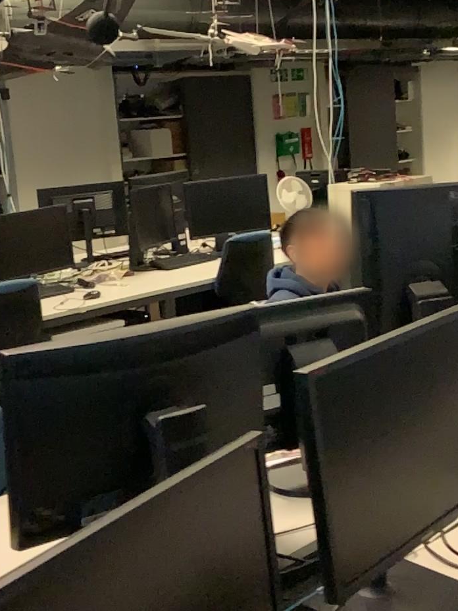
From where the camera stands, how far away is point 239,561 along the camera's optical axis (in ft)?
4.82

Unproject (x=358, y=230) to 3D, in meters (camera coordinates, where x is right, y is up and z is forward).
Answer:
(0.34, 0.20, 2.73)

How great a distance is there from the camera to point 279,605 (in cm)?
159

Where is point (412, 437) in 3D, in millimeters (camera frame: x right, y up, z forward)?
(311, -224, 1783)

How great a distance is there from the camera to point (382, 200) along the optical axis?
2.75m

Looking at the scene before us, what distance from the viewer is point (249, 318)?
7.34 feet

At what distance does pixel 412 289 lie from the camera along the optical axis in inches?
108

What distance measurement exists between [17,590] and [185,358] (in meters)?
0.92

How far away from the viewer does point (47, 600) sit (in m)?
1.13

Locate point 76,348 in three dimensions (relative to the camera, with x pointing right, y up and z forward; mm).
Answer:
(-269, -76, 1861)

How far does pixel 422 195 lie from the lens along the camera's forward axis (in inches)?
111

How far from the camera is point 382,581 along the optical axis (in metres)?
1.87

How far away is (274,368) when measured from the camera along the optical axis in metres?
2.38
